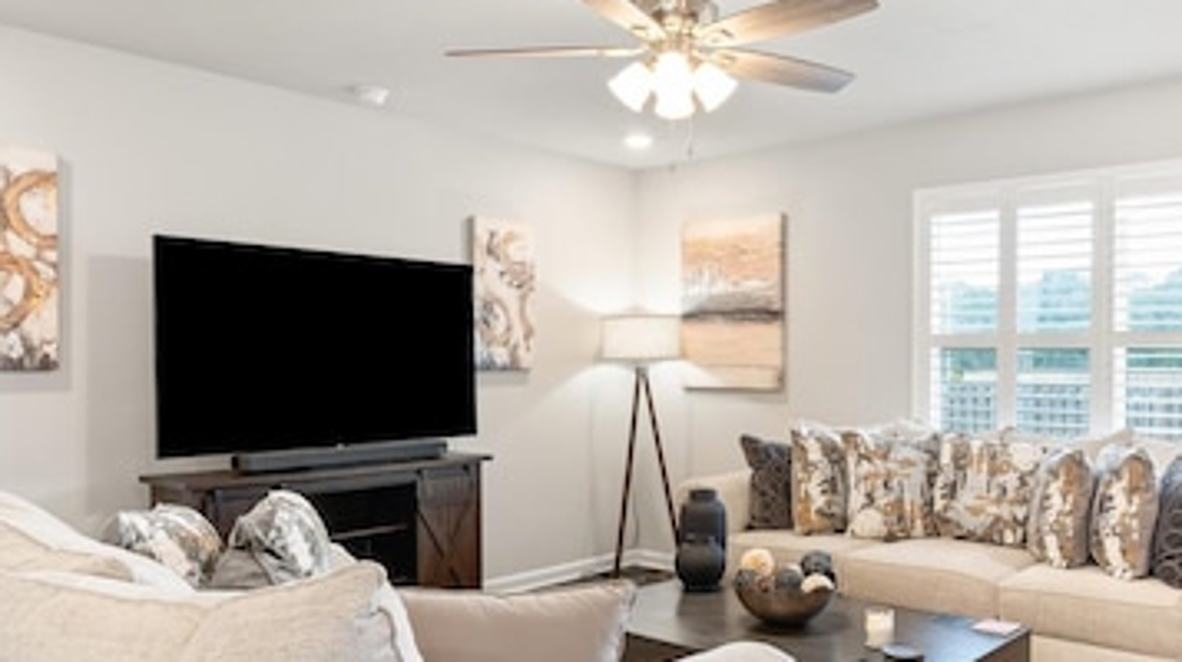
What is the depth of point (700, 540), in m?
3.49
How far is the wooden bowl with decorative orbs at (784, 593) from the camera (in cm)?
299.0
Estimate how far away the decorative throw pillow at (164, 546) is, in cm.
248.2
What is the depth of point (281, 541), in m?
2.33
